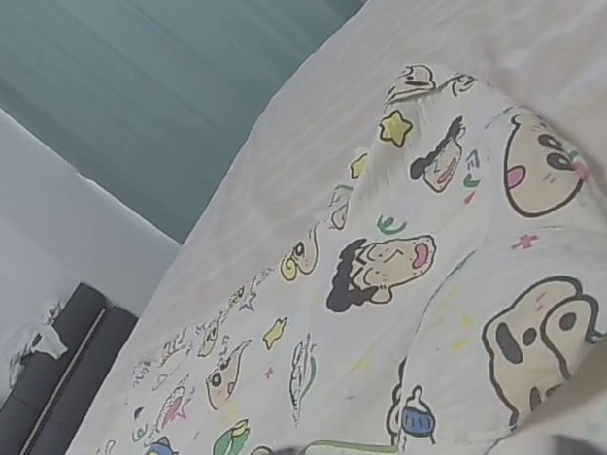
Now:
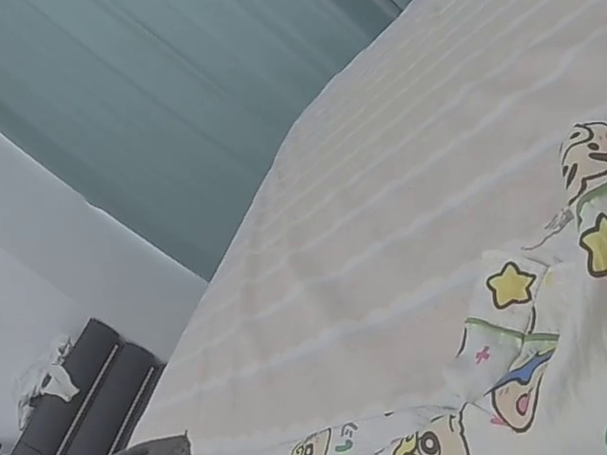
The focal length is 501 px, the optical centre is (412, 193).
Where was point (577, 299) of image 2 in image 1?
[371, 152]
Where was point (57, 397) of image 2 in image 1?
[47, 355]
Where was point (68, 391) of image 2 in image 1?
[57, 349]
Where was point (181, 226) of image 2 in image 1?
[164, 195]
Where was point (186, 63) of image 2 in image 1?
[175, 41]
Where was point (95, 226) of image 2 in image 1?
[85, 195]
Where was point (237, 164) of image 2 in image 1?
[220, 137]
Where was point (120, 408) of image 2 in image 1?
[105, 364]
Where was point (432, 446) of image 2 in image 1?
[301, 251]
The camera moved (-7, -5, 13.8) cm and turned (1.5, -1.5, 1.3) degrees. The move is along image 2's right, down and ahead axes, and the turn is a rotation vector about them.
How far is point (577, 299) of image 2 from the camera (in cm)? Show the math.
Same point in image 1: (371, 152)
Lens distortion: too large to triangulate
Depth: about 15.6 cm
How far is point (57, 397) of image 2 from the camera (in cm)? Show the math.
Same point in image 1: (47, 355)
Lens distortion: too large to triangulate
Depth: about 162.3 cm
